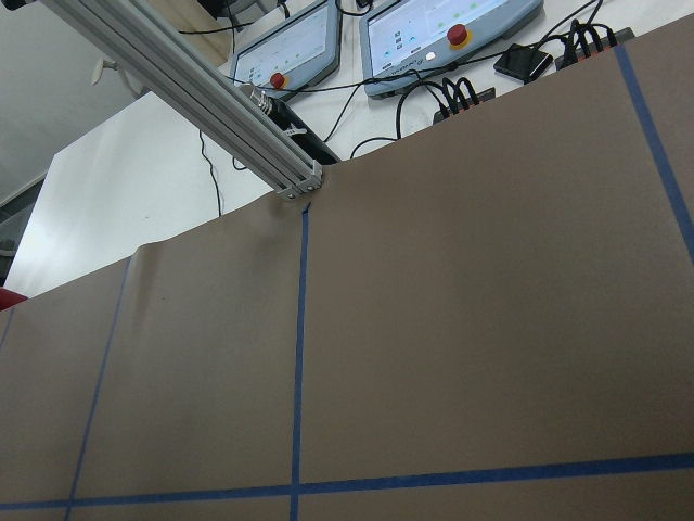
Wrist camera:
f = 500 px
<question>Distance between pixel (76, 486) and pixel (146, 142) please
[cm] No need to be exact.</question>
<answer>Around 88 cm.</answer>
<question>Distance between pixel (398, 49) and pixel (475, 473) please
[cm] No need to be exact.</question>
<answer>Around 67 cm.</answer>
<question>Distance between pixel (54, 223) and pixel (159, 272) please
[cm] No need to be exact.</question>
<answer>Around 81 cm.</answer>
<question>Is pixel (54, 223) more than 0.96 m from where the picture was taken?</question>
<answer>Yes.</answer>
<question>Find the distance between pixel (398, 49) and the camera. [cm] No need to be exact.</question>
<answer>Around 84 cm.</answer>
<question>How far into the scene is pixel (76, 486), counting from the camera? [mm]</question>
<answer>Around 706 mm.</answer>
